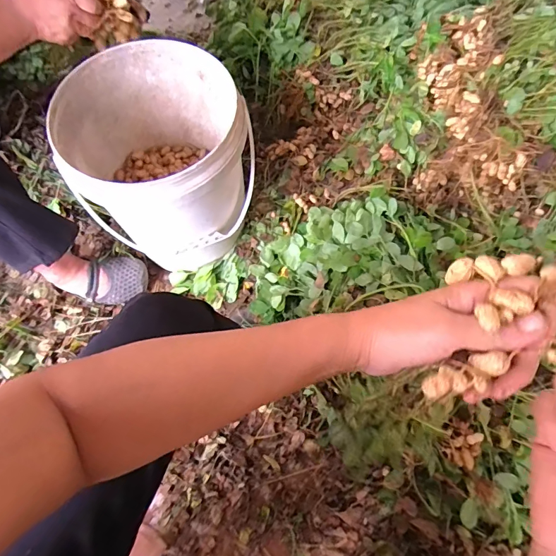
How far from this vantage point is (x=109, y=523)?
1.138 ft

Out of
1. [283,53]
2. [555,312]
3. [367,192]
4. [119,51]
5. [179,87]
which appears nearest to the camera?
[555,312]

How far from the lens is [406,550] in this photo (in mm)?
658

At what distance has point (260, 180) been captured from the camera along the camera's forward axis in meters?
0.938

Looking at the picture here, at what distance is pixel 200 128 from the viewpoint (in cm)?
83.4

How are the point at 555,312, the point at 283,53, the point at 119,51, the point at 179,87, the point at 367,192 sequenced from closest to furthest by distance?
the point at 555,312 < the point at 119,51 < the point at 179,87 < the point at 367,192 < the point at 283,53

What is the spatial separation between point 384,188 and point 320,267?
8.50 inches

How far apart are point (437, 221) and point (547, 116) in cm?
26.9

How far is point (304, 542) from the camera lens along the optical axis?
0.691 metres

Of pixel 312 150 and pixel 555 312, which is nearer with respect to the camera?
pixel 555 312

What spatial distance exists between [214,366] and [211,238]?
506 mm

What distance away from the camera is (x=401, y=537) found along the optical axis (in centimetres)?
66.7

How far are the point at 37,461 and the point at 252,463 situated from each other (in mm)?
561

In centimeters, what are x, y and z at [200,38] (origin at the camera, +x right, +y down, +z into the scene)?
(-22.3, -69.1, 115.5)

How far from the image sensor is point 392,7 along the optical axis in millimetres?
951

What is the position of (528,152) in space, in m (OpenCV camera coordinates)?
(0.462, -0.232, 0.737)

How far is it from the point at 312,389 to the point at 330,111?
0.657 m

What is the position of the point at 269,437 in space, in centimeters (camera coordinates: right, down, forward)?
(-1.7, 30.4, 76.2)

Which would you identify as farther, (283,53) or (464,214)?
(283,53)

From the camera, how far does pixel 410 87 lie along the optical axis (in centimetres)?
84.8

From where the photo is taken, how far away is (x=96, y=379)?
0.882ft

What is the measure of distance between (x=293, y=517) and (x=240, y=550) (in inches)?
4.16

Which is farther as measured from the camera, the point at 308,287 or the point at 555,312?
the point at 308,287
